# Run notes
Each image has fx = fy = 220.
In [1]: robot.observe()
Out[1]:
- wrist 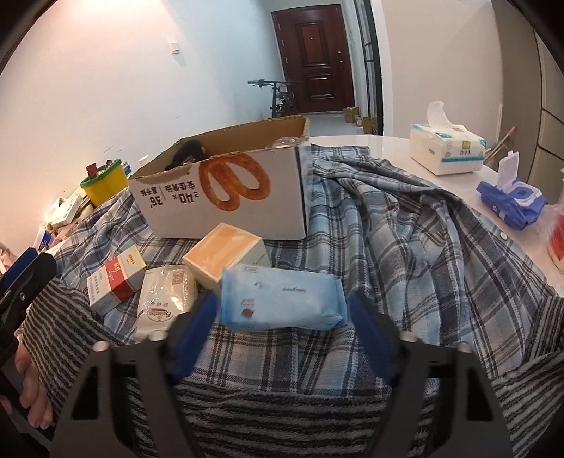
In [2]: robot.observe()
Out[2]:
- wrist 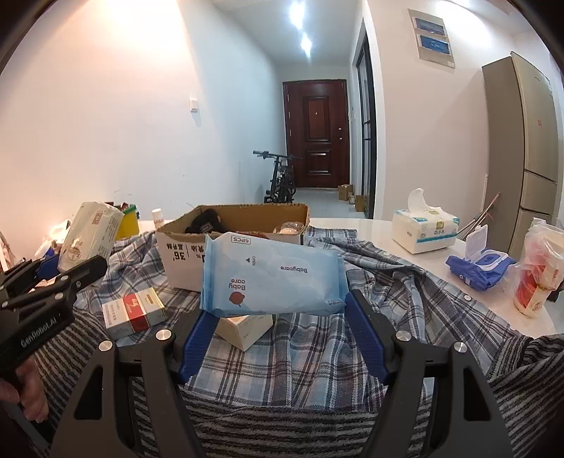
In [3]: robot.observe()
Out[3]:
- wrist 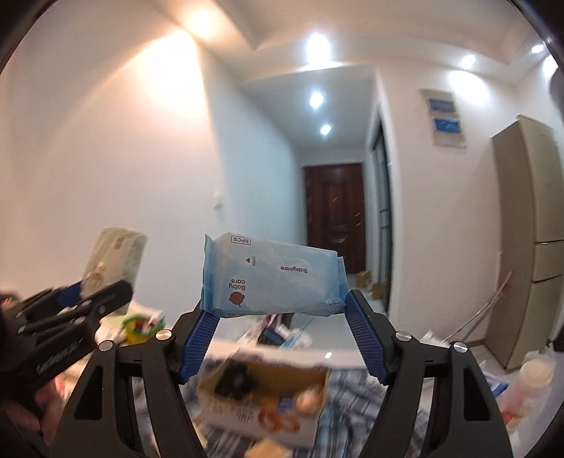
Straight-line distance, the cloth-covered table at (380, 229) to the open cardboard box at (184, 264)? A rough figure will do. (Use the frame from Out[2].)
About 43 cm.

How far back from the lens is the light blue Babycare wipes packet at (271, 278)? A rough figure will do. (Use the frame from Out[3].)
About 10 cm.

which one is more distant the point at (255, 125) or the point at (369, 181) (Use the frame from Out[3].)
The point at (369, 181).

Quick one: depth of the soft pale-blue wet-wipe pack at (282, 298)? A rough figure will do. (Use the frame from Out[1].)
About 13 cm.

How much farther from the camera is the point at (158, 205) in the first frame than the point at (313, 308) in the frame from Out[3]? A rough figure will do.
12 cm.

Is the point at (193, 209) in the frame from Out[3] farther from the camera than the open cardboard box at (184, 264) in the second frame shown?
Yes.

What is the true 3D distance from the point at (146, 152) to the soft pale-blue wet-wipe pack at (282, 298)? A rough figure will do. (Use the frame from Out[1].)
About 109 cm.

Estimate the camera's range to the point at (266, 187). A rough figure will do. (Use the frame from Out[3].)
About 237 cm.

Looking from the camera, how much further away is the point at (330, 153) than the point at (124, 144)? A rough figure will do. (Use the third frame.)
About 327 cm.

